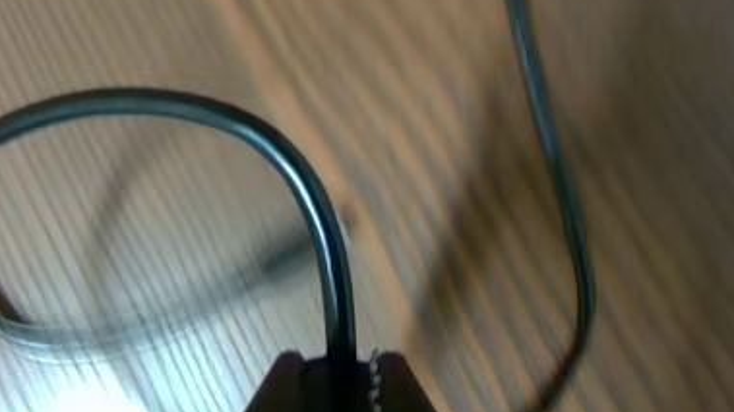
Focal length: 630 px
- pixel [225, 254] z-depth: 0.179 m
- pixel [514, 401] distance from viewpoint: 0.182 m
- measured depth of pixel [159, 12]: 0.178 m
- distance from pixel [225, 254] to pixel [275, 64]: 0.056 m
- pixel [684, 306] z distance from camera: 0.184 m
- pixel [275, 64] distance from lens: 0.179 m
